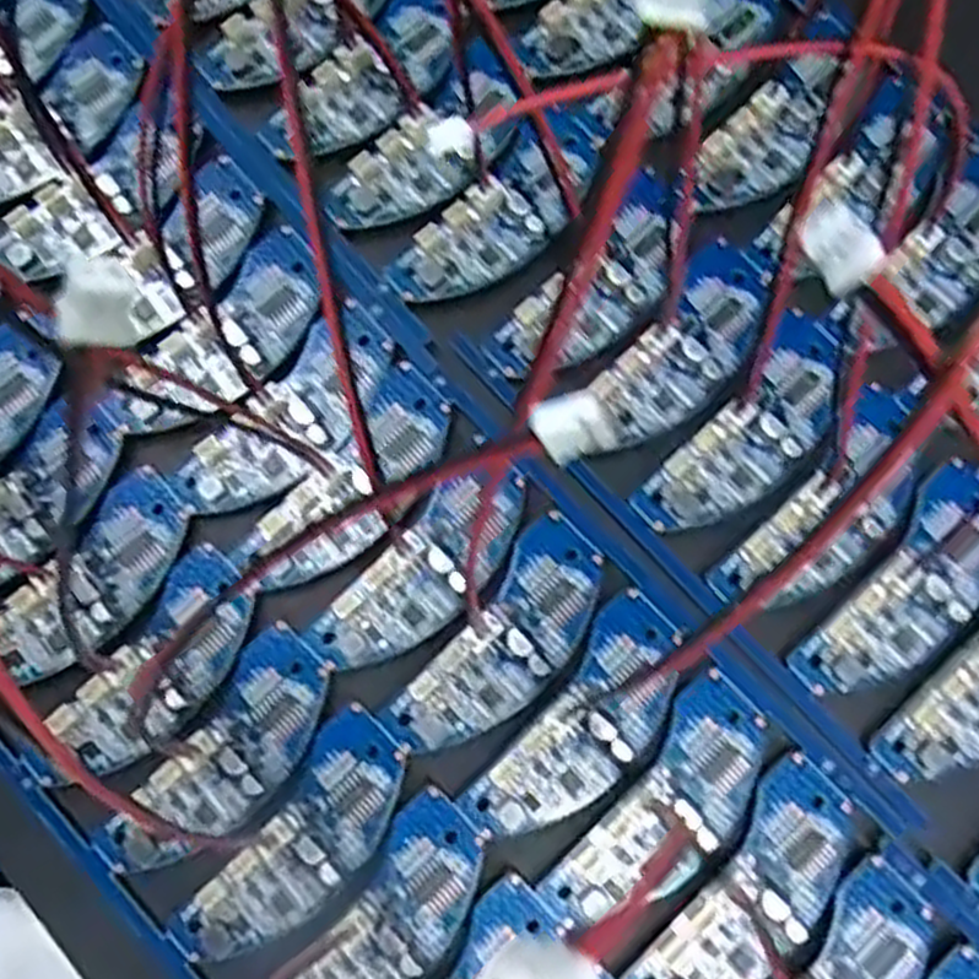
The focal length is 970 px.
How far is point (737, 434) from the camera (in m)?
0.231
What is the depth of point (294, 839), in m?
0.212
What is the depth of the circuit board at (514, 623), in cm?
22.5
